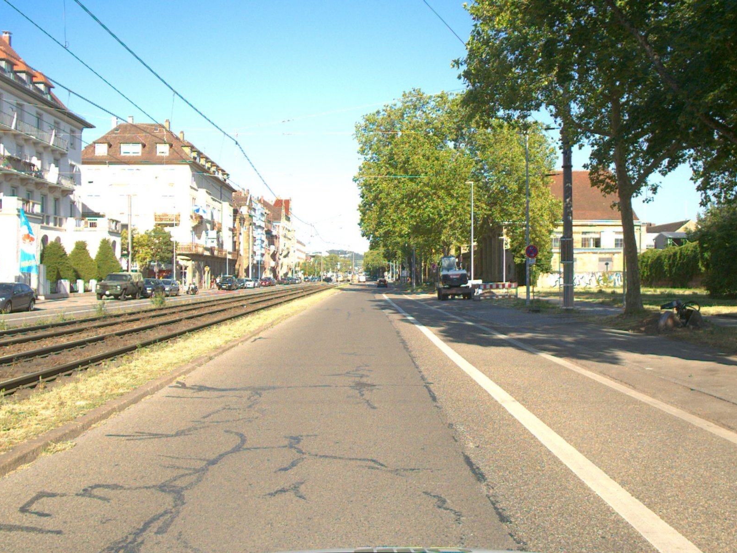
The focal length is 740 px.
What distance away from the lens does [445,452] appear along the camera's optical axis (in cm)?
657

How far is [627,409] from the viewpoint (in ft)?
29.8

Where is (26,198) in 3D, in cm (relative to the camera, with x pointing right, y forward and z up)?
(-2864, 6234, 617)

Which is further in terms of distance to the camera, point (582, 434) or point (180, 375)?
point (180, 375)

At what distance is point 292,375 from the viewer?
11527 millimetres

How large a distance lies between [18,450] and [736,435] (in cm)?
689

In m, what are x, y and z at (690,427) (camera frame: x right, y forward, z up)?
(3.50, 8.08, -1.57)

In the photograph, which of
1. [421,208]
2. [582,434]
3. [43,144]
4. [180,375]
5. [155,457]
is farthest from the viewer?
[43,144]

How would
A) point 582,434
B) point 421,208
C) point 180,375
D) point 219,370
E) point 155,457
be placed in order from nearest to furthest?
point 155,457 < point 582,434 < point 180,375 < point 219,370 < point 421,208

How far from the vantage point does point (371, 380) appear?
36.4 ft

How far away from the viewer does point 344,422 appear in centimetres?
791

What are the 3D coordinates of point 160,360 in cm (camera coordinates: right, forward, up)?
(-359, 1290, -138)

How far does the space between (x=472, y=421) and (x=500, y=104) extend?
17.6 metres

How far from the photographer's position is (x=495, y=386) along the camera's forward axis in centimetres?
1065

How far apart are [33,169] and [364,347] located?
55.7 meters

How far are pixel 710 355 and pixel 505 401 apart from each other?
7347 millimetres

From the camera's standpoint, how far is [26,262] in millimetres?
48139

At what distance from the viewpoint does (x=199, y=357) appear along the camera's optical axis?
43.2 ft

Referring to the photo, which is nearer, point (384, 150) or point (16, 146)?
point (16, 146)

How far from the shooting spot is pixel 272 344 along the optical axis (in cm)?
1672

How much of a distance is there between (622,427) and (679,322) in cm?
1242

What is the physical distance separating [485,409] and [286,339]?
10095 mm

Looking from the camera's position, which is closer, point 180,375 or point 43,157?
point 180,375
